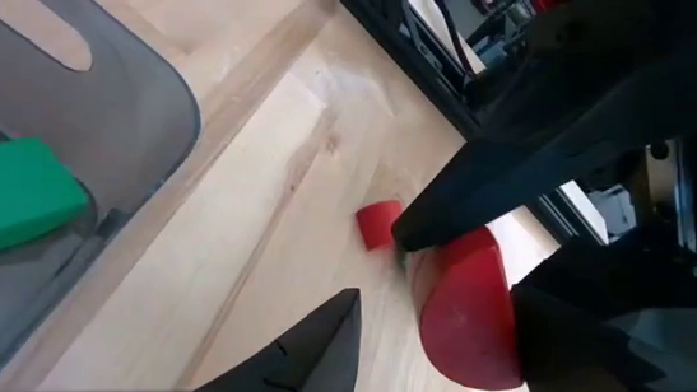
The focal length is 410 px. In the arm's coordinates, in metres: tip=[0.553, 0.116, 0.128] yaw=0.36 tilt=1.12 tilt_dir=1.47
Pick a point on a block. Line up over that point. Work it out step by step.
Block: at (467, 312)
Going straight down, the gripper lands at: (226, 385)
Gap right in the picture ≈ -0.002 m
Gap up in the picture ≈ -0.007 m (measured parallel to the ground, though from here the point appears above the landing spot)
Picture right, in the arm's axes = (cos(yaw), sin(yaw)) = (cos(0.36), sin(0.36)) = (0.936, 0.352)
Picture up, in the arm's axes = (-sin(yaw), cos(yaw)) = (-0.352, 0.936)
Move = gap right × picture right + gap up × picture up = -0.002 × (0.936, 0.352) + (-0.007) × (-0.352, 0.936) = (0.001, -0.007) m
Goal = tip + move = (0.553, 0.116) + (0.001, -0.007) = (0.554, 0.109) m
Length of the move = √(0.001² + (-0.007)²) = 0.007 m
Already lined up (within 0.02 m)? 0.007 < 0.02, so yes
